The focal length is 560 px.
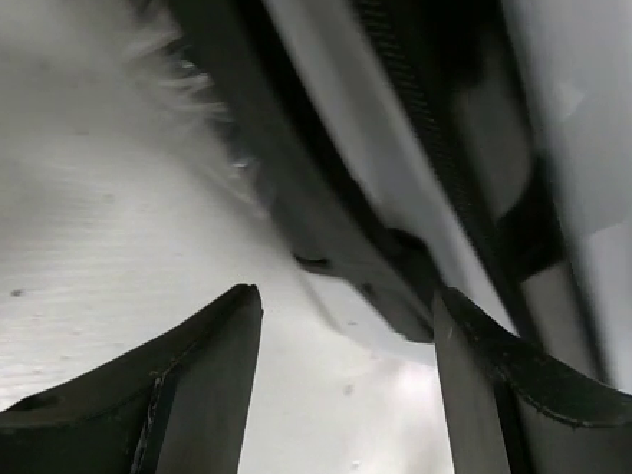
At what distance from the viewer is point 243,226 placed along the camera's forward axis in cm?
22.6

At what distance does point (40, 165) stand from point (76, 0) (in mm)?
49

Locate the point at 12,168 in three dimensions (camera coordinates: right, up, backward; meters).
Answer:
(-0.081, 0.018, -0.157)

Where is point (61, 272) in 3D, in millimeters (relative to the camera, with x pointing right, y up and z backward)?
(-74, -10, -170)

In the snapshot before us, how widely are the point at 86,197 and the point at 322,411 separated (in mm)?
159

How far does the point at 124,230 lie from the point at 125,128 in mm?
32

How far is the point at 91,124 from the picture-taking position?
173mm

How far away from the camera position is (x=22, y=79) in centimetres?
15.7

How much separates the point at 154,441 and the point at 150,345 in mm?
28

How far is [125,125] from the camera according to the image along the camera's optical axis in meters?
0.182

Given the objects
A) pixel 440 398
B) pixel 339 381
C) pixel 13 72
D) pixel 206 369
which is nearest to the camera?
pixel 206 369

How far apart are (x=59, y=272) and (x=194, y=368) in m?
0.093

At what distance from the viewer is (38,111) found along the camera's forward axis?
0.530 ft

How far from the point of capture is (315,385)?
0.886 ft

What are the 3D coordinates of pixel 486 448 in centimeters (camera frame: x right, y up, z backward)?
(2.6, -3.2, -8.3)

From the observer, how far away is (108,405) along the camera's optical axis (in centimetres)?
7.5

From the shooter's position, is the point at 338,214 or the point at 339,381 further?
the point at 339,381

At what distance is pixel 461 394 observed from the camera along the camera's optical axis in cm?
10.5

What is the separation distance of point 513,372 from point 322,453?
216 mm

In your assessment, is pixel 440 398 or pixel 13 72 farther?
pixel 440 398

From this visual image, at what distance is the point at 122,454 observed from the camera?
2.72 inches

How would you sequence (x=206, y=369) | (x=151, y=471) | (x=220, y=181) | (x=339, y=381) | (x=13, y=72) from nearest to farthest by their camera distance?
(x=151, y=471) < (x=206, y=369) < (x=13, y=72) < (x=220, y=181) < (x=339, y=381)

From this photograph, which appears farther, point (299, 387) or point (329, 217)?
point (299, 387)
